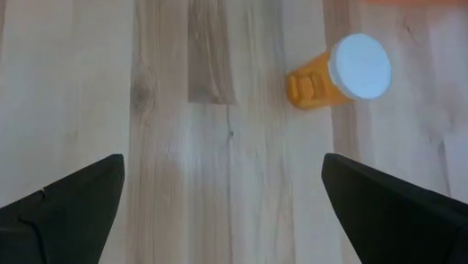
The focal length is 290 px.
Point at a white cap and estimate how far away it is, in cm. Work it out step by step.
Pixel: (359, 65)
Opposite edges: (359, 34), (359, 99)
Apparent size = 99 - 34 = 65 px
True size ≈ 4.5 cm
Depth = focal length · true size / apparent size = 290 · 4.5 / 65 = 20.1 cm
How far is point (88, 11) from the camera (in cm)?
21.7
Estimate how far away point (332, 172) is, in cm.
9.9
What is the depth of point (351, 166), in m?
0.090
